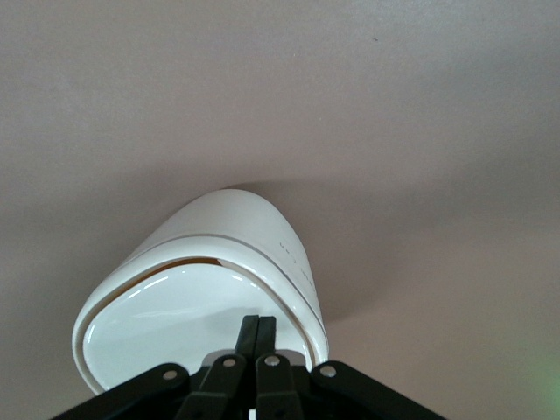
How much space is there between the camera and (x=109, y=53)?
0.249m

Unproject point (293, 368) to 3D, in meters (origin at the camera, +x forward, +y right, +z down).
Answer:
(0.111, 0.003, 0.052)

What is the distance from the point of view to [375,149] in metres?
0.273

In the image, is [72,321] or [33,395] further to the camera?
[33,395]

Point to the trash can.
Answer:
(254, 237)

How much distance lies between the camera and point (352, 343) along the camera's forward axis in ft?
1.104

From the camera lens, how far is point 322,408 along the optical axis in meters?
0.099

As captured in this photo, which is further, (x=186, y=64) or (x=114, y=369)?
(x=186, y=64)

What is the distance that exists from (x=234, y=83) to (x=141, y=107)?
7.6 centimetres

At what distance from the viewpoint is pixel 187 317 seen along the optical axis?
164 millimetres

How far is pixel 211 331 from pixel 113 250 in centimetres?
17.9

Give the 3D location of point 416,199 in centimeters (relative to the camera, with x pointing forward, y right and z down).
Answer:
(28.8, 11.3, -0.9)

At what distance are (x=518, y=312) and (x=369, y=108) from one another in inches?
9.85

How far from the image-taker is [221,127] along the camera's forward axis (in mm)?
267

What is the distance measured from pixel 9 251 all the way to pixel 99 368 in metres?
0.205

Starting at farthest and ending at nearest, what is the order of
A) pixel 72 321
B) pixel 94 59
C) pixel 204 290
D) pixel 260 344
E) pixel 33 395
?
pixel 33 395 → pixel 72 321 → pixel 94 59 → pixel 204 290 → pixel 260 344

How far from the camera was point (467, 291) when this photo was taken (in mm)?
318

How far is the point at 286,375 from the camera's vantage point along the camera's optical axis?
100mm
